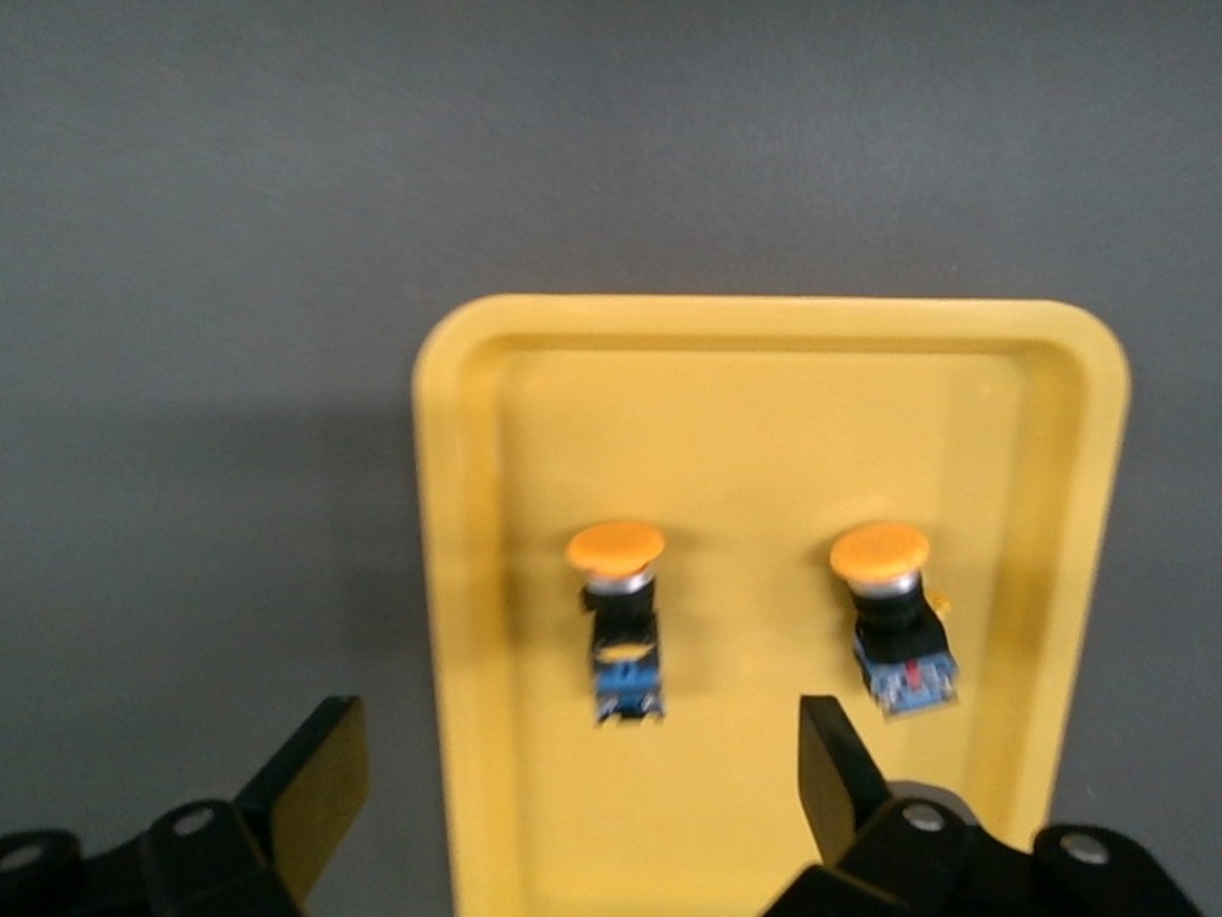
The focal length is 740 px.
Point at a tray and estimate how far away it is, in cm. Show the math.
Location: (764, 421)
Edges: (430, 605), (1089, 605)
Size in the image = 1089 - 430 = 659 px
True size ~ 26.7 cm
Depth = focal length * true size / size in the image = 740 * 26.7 / 659 = 30.0 cm
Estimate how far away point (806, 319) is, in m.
0.267
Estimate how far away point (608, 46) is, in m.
0.271
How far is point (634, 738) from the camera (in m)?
0.351
